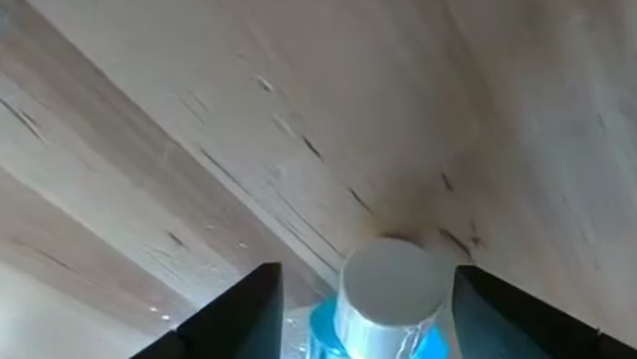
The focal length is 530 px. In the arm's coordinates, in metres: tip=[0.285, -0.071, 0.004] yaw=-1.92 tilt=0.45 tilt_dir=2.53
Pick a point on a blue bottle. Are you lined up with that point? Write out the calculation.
Blue bottle: at (385, 306)
Spot straight below the gripper: (367, 298)
Offset right in the picture ~ 0.004 m
Offset up in the picture ~ 0.008 m
Picture right, in the arm's axes = (cos(yaw), sin(yaw)) = (cos(-1.92), sin(-1.92)) = (-0.342, -0.940)
Picture up, in the arm's axes = (-sin(yaw), cos(yaw)) = (0.940, -0.342)
Move = offset right * picture right + offset up * picture up = 0.004 * (-0.342, -0.940) + 0.008 * (0.940, -0.342) = (0.006, -0.006) m
Goal = tip + move = (0.285, -0.071) + (0.006, -0.006) = (0.291, -0.077) m
Length of the move = sqrt(0.006**2 + (-0.006)**2) = 0.008 m
Lined up (within 0.02 m)? 0.008 < 0.02, so yes
